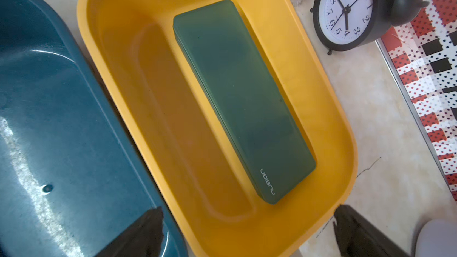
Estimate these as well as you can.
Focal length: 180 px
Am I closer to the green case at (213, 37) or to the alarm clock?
the green case
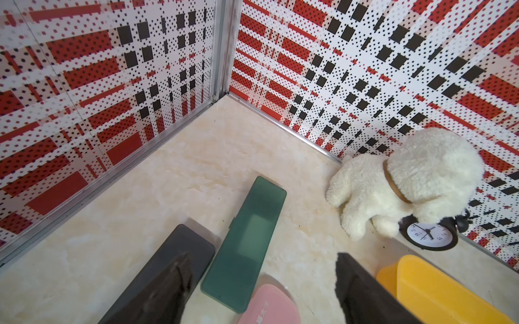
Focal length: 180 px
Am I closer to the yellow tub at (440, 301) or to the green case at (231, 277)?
the green case
